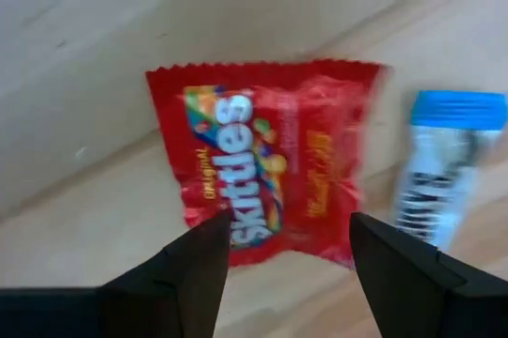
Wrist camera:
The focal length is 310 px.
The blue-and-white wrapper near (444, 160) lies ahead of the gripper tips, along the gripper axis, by 0.8 cm.
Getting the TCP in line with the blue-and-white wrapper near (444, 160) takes 5.6 cm right and 2.2 cm up.
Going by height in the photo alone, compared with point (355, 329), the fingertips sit higher.
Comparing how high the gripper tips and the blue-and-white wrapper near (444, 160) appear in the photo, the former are lower.
